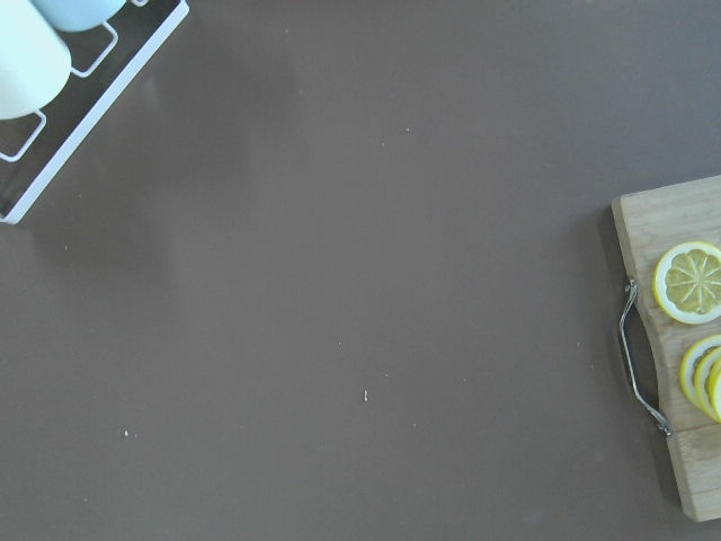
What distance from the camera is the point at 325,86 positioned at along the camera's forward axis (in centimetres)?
42.1

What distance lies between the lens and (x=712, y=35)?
1.349 ft

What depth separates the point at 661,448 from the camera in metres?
0.389

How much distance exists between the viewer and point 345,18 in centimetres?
42.4

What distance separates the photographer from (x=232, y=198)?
0.417m

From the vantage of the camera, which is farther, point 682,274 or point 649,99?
point 649,99

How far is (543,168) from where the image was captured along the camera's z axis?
40.9 cm

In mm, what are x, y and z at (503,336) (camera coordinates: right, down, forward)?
(108, 48, 400)

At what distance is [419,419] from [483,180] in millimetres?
191

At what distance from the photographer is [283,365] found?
40.5 cm

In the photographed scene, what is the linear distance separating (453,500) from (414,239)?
199 millimetres

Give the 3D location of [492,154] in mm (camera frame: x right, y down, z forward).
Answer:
(103, -93, 411)

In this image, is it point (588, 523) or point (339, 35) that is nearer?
point (588, 523)

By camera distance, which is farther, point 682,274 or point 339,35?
point 339,35

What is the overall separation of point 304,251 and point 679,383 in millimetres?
291

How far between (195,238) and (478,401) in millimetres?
254

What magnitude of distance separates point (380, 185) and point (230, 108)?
0.447 ft

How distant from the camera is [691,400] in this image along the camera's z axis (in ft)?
1.213

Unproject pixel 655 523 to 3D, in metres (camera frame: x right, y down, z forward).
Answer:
(0.217, 0.185, 0.385)

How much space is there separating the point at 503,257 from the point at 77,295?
0.337 meters

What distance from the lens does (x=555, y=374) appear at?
0.396 meters
